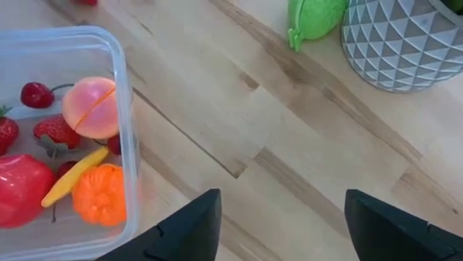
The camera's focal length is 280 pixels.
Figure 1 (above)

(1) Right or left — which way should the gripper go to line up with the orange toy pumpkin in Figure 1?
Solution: Left.
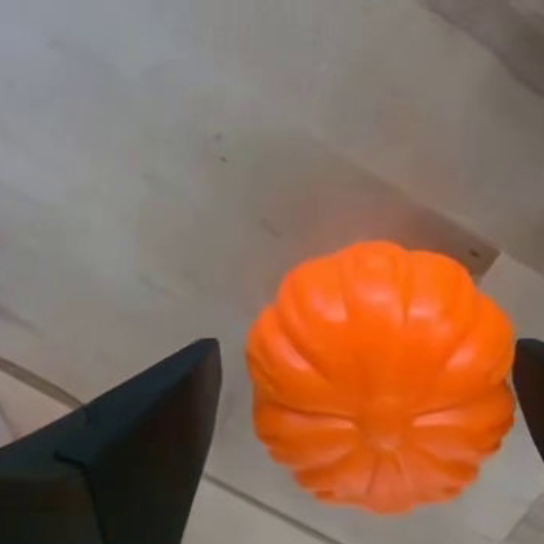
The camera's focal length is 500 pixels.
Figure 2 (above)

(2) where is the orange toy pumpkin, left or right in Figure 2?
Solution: Right.
